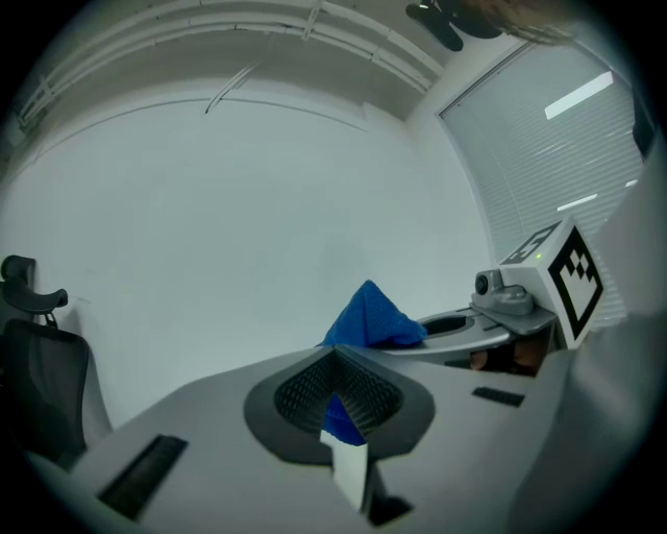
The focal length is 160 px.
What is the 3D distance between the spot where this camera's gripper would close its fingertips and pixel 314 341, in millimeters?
416

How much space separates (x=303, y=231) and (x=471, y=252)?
80.4 centimetres

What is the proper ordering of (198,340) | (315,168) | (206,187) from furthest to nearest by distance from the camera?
(315,168) → (206,187) → (198,340)

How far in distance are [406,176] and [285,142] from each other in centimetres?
70.5

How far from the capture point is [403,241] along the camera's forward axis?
0.70m

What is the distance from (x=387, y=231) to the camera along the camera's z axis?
676 millimetres

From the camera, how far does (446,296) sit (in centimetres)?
74.6

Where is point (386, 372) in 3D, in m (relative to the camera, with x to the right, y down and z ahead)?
(0.024, 0.049, 0.063)

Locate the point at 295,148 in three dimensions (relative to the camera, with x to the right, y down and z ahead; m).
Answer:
(-0.171, -0.523, 0.590)

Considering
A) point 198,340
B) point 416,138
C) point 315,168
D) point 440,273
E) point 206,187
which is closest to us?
point 198,340

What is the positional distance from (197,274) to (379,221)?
712 mm

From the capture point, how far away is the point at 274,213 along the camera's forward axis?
50.9 centimetres

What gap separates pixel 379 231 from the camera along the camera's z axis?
66.0 centimetres

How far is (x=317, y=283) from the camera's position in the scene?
0.52 m

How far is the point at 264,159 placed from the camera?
1.738 feet

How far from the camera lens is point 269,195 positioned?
0.51 meters

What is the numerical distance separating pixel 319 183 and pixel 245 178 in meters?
0.29

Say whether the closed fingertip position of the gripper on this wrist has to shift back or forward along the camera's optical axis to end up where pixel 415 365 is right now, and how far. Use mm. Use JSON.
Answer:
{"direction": "back", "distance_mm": 45}

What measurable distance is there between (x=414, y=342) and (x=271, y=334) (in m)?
0.45

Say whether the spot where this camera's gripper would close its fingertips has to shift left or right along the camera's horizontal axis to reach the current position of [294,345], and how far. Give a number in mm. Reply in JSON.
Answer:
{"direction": "left", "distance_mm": 132}

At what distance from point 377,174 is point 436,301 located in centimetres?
72.2

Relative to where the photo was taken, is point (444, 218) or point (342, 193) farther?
point (444, 218)

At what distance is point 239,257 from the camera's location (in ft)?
1.46

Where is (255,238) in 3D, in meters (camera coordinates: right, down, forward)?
(-0.252, -0.092, 0.472)

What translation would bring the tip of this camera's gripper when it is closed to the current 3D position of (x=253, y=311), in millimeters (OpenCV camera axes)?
(-248, 79, 322)

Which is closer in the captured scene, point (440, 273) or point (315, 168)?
point (315, 168)
